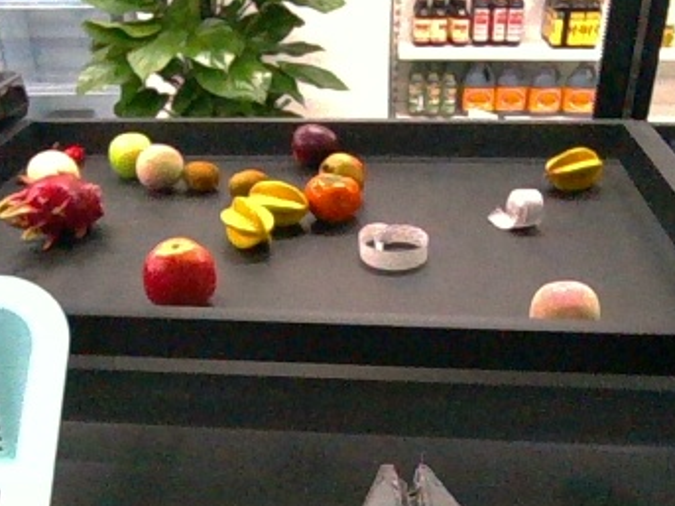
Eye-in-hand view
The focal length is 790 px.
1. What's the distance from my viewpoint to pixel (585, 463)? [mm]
733 mm
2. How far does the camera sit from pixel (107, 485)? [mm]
711 mm
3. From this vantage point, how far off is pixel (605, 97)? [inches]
69.0 in
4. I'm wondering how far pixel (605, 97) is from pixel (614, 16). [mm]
168 mm
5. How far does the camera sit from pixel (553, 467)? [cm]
72.8 cm
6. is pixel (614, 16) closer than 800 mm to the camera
no
